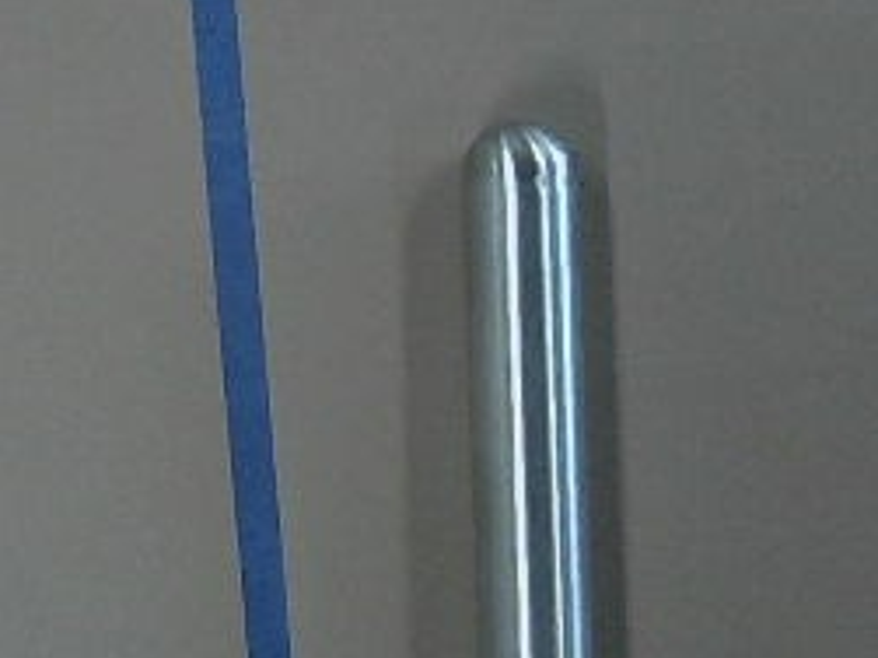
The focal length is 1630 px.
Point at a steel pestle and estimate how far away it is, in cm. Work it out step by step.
Pixel: (536, 537)
Edge pixels: (480, 575), (588, 573)
Size in pixels = √((588 − 480)² + (575 − 573)²) = 108 px
Actual size ≈ 2.4 cm
Distance from the camera = focal length × actual size / size in pixels = 1630 × 2.4 / 108 = 36.2 cm
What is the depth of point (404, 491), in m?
0.37
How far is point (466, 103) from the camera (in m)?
0.36
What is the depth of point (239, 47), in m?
0.36
